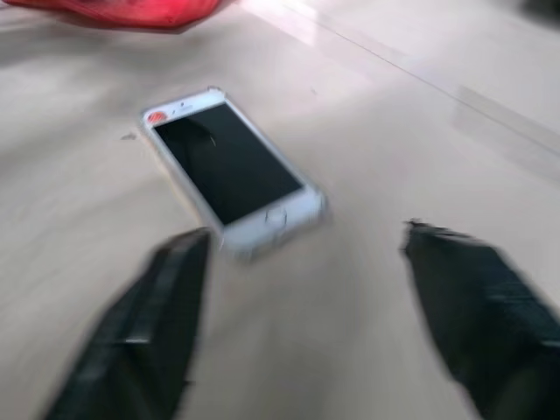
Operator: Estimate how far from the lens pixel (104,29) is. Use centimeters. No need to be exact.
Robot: 29 centimeters
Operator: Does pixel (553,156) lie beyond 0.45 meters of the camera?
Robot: no
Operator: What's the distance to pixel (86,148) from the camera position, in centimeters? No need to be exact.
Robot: 20 centimeters
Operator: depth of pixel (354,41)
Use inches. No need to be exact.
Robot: 11 inches
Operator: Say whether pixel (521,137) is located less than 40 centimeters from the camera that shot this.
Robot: yes
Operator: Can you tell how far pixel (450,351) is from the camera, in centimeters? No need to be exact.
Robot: 8 centimeters
